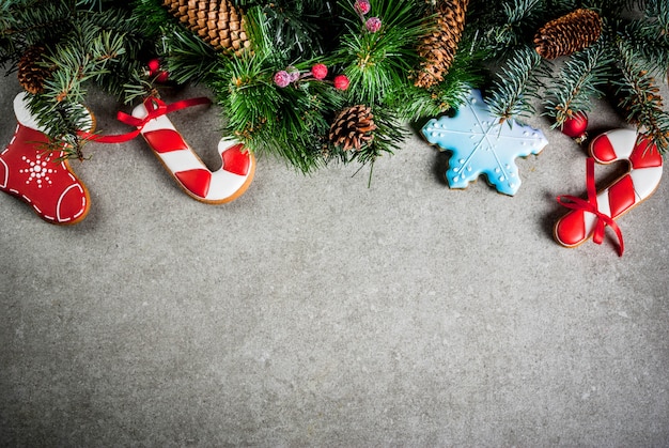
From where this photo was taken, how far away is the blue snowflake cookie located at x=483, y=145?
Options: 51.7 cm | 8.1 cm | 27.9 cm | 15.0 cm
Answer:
51.7 cm
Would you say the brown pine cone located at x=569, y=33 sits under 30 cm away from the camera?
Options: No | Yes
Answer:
No
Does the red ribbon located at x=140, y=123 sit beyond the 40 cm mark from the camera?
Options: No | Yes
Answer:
Yes
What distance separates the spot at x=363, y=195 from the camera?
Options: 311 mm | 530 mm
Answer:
530 mm
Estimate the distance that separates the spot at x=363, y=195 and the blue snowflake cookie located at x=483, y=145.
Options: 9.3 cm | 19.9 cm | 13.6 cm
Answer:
9.3 cm
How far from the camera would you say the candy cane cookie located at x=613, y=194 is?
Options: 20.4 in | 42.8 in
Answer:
20.4 in
